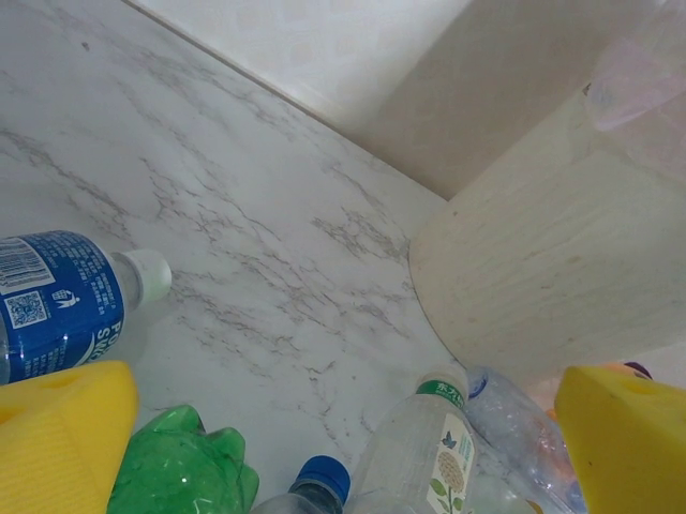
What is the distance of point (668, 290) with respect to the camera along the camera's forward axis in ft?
0.99

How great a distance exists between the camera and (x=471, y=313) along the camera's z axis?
39.8 cm

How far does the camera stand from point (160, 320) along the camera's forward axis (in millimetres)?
250

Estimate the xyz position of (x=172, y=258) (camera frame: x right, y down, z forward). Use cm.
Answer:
(-11.3, 0.2, 27.8)

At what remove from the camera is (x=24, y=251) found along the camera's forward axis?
0.544ft

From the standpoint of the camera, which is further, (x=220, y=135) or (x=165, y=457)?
(x=220, y=135)

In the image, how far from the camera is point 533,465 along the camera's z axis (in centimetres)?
40.4

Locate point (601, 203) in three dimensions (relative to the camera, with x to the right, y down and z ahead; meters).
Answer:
(0.193, -0.038, 0.308)

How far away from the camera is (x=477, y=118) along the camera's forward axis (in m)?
0.53

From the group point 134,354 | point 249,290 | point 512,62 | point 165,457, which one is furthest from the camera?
point 512,62

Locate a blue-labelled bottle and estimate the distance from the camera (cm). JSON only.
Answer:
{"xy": [59, 305], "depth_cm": 16.4}

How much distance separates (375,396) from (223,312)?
13.7 centimetres

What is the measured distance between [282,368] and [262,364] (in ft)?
0.05

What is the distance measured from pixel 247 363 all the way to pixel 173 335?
50 mm

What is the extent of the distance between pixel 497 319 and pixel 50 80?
0.40 meters

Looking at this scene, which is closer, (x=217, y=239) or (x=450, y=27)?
(x=217, y=239)

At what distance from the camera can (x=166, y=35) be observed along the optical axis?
0.40 meters

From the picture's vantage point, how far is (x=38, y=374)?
0.16 meters
